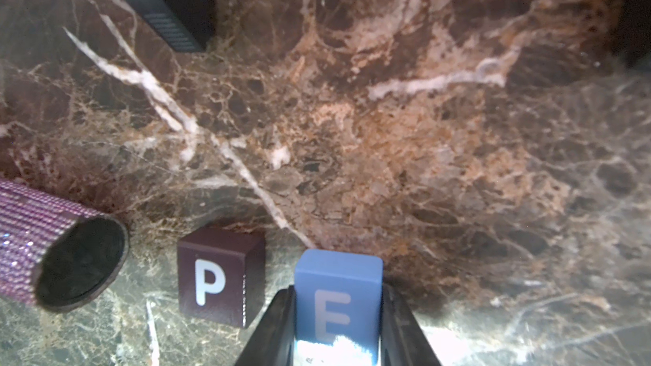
[INFO] the block near (222,257) forward distance from tips along the approach axis: 0.010 m
[INFO] the glittery purple tube vert. offset from the gripper axis, wrist cam: 0.013 m up
[INFO] lateral move to align with the block near (222,257): 0.043 m left
[INFO] the block near (222,257) up/down offset (gripper frame): 0.010 m up
[INFO] L/R of the glittery purple tube w.r.t. gripper: left
